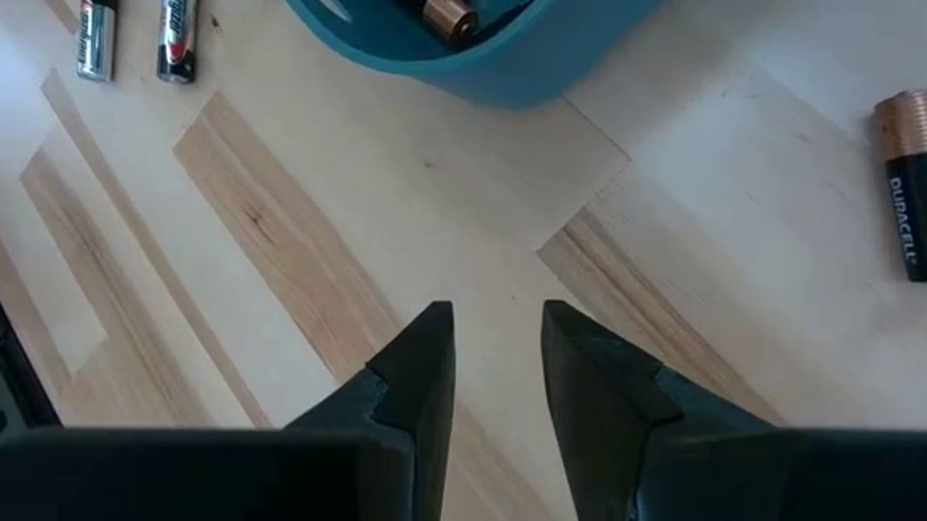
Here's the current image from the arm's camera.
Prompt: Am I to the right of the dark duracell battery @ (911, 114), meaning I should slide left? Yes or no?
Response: no

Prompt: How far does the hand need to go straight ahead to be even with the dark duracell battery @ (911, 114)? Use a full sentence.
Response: For the fingertips to be even with the dark duracell battery @ (911, 114), the arm must advance 3.8 cm.

